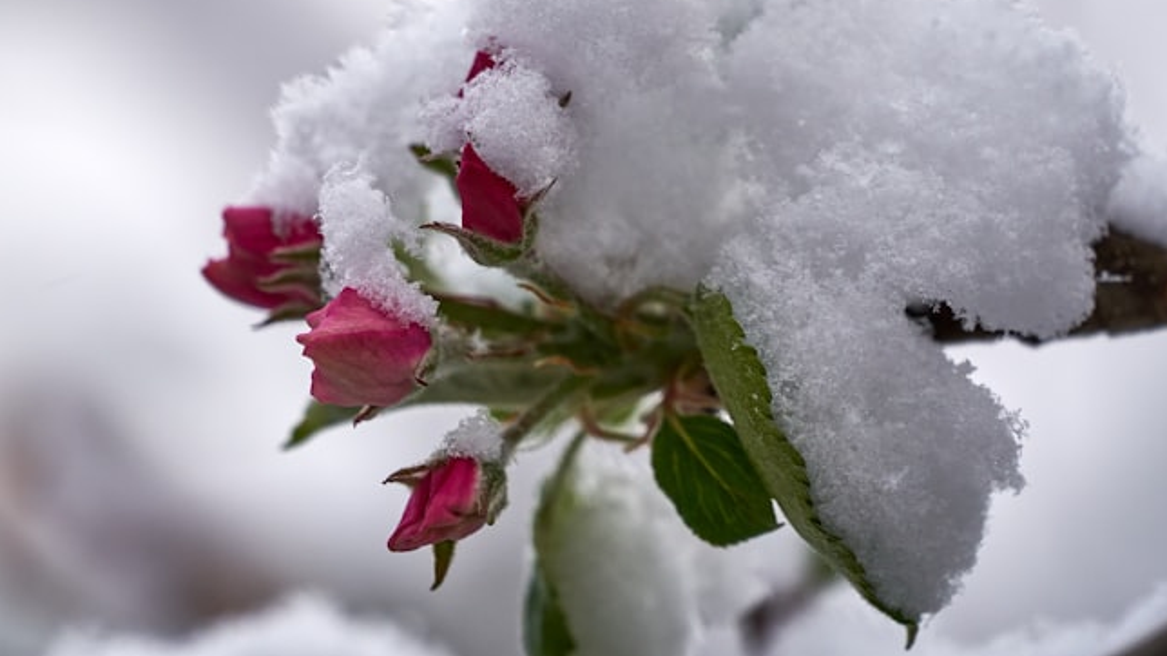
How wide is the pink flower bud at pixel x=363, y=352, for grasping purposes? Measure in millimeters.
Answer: 12 millimeters.
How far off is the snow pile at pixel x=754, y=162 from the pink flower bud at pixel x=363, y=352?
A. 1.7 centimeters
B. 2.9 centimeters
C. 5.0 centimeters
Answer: C
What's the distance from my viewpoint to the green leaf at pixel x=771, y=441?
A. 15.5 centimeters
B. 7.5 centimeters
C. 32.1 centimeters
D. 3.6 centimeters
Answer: A
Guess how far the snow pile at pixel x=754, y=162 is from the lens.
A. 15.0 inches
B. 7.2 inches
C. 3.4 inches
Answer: B
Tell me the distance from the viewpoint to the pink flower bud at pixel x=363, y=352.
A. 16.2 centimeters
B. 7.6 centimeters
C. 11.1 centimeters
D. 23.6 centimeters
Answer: A
